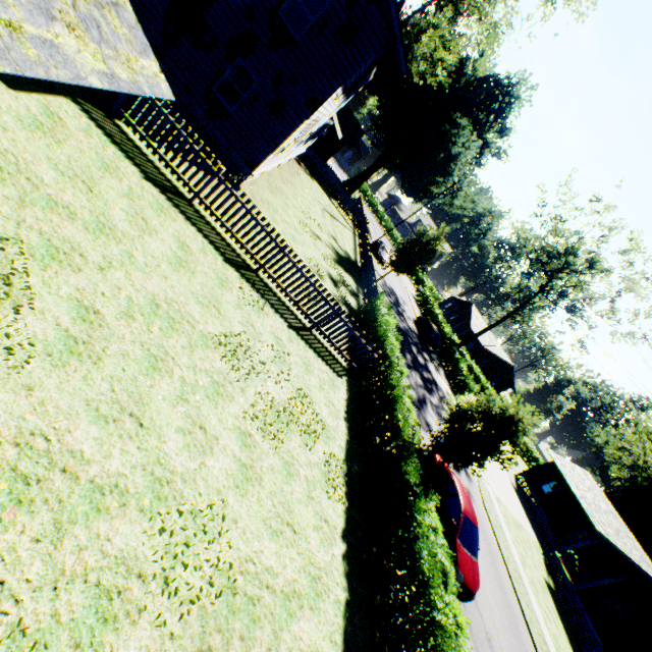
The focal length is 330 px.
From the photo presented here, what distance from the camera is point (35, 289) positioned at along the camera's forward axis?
536 centimetres

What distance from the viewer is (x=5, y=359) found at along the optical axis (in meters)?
4.52

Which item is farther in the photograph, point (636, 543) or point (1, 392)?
point (636, 543)

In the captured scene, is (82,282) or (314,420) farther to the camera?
(314,420)

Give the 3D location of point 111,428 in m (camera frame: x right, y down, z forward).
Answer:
(-3.41, 1.63, 5.18)

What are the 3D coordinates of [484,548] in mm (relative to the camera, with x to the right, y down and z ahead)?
(7881, 11074, 16219)

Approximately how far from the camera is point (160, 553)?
15.8 ft

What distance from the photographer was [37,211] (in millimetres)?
6145

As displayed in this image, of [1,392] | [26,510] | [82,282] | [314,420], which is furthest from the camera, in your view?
[314,420]

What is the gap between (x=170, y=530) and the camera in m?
5.09

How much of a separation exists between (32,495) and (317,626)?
18.2 feet

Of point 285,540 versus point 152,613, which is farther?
point 285,540

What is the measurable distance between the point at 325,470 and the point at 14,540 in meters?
6.60

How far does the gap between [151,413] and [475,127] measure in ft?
189

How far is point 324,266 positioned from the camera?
19.8 m

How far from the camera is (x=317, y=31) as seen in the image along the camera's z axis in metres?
11.6

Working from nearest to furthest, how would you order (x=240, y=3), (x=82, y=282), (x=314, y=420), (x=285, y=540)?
(x=82, y=282) → (x=285, y=540) → (x=314, y=420) → (x=240, y=3)

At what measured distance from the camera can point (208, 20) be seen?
38.2 feet

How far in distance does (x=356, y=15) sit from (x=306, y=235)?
410 inches

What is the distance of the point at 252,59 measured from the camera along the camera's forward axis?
12133mm

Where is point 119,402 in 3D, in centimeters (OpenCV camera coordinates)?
(-348, 130, 550)

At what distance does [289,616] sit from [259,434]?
11.2 feet

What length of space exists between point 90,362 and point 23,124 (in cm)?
572
